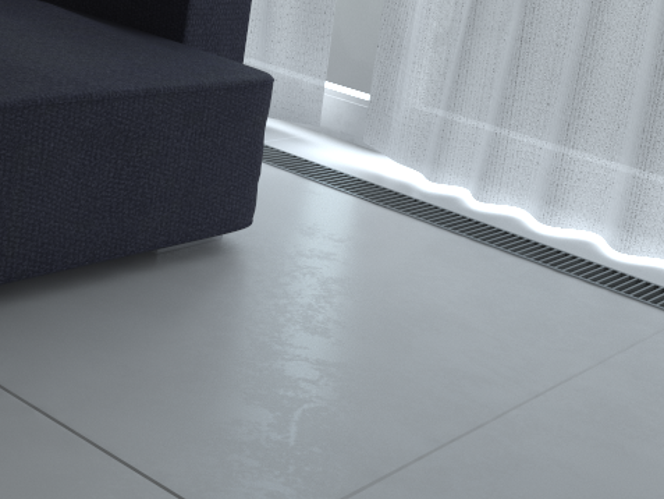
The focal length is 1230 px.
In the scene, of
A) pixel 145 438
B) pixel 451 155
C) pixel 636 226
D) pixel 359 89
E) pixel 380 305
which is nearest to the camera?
pixel 145 438

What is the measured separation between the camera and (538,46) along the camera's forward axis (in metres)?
2.39

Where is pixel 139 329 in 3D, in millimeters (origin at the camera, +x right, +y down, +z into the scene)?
(-260, 105, 1723)

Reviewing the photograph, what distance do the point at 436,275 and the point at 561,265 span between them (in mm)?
275

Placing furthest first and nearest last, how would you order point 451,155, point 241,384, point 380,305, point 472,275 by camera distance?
point 451,155, point 472,275, point 380,305, point 241,384

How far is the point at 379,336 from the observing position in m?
1.82

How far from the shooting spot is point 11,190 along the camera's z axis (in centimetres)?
166

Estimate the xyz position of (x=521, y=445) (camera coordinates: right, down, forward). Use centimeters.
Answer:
(23, 24, 156)

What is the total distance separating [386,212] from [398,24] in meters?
0.46

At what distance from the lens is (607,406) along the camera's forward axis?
1705mm

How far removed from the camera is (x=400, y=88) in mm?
2624

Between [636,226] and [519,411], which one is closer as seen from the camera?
[519,411]

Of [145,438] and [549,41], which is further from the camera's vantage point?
[549,41]

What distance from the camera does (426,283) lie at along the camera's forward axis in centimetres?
206

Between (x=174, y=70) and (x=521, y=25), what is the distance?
79cm

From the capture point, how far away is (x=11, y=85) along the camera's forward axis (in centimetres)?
167

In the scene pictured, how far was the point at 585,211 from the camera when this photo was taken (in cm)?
242

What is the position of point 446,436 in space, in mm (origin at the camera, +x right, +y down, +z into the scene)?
(140, 224, 1553)

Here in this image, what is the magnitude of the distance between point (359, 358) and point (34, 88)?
58 centimetres

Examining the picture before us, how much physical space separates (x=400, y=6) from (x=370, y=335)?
1.01 meters

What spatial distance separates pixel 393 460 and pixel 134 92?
65 cm

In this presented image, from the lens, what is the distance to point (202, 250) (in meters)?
2.06

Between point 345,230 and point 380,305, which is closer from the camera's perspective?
point 380,305
